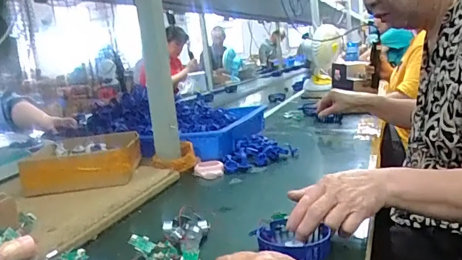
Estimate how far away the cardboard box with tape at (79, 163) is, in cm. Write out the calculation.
Edges: (19, 172), (141, 155)
Actual span ≈ 25.5 cm
Span in the image = √((141 − 19)² + (172 − 155)²) = 123 px
Focal length ≈ 410 px
Distance from the camera = focal length × actual span ÷ span in the image = 410 × 25.5 ÷ 123 = 85.0 cm
